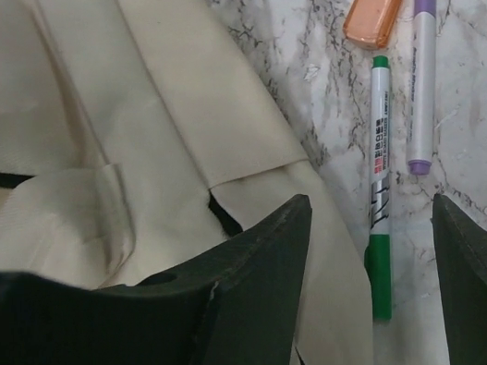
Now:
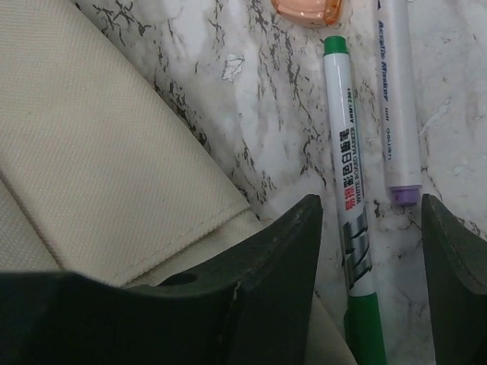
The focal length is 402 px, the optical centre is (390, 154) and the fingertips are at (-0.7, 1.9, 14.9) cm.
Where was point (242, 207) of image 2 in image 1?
[304, 157]
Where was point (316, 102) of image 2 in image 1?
[364, 100]
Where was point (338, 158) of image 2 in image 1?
[373, 138]
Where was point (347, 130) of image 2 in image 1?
[381, 119]
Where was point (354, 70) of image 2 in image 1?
[392, 80]
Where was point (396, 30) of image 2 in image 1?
[425, 54]
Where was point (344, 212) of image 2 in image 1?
[373, 175]
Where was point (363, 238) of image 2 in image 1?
[385, 194]
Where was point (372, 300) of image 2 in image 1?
[386, 240]
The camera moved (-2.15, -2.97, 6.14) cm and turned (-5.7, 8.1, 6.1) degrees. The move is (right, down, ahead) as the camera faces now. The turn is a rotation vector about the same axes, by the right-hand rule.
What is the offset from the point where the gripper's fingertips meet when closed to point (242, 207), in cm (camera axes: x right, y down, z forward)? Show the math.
Match in image 1: (304, 157)
Lens distortion: small
Corrected for the turn = (304, 157) rotated by (5.7, -8.1, -6.1) degrees = (241, 129)
Parallax in y = 129 − 207 = -78 px
Pixels from centre = 129 − 154 = -25 px
Depth = (focal length × move down − pixels from centre × move ahead) ÷ parallax = (402 × (-2.97) − (-25) × 6.14) ÷ (-78) = (-1193.94 − (-153.5)) ÷ (-78) = -1040.44 ÷ (-78) = 13.3 cm
Right of the camera = (x − centre x) × depth ÷ focal length = (242 − 390) × 13.3 ÷ 402 = -4.9 cm
Down from the camera = (y − centre y) × depth ÷ focal length = (207 − 154) × 13.3 ÷ 402 = 1.8 cm
From the fingertips = (right, down, depth) − fingertips = (-4.9, 1.8, 13.3) − (-0.7, 1.9, 14.9) = (-4.2, -0.1, -1.6) cm
Would closing now pinch that exact spot? maybe
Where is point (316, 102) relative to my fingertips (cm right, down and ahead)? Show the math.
Match in image 1: (364, 100)
Lens distortion: small
Corrected for the turn = (364, 100) rotated by (5.7, -8.1, -6.1) degrees = (297, 63)
Parallax in y = 63 − 102 = -39 px
Pixels from centre = 63 − 154 = -91 px
Depth = (focal length × move down − pixels from centre × move ahead) ÷ parallax = (402 × (-2.97) − (-91) × 6.14) ÷ (-39) = (-1193.94 − (-558.74)) ÷ (-39) = -635.2 ÷ (-39) = 16.3 cm
Right of the camera = (x − centre x) × depth ÷ focal length = (316 − 390) × 16.3 ÷ 402 = -3.0 cm
Down from the camera = (y − centre y) × depth ÷ focal length = (102 − 154) × 16.3 ÷ 402 = -2.1 cm
From the fingertips = (right, down, depth) − fingertips = (-3.0, -2.1, 16.3) − (-0.7, 1.9, 14.9) = (-2.3, -4.0, 1.4) cm
Would closing now pinch that exact spot? no
